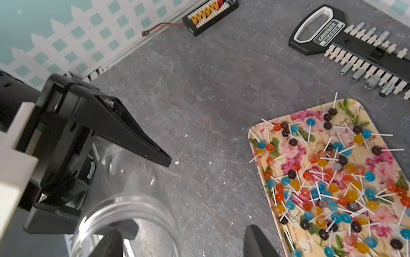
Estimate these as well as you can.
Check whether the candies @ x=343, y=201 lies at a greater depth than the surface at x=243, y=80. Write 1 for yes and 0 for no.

0

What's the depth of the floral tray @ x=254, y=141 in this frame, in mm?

Around 501 millimetres.

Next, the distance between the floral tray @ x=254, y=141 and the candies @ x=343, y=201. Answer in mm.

Around 170 millimetres.

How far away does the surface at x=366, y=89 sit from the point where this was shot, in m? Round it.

Around 0.50 metres.

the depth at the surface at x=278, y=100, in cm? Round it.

Around 53 centimetres.

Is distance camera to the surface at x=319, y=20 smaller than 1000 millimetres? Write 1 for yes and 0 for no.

1

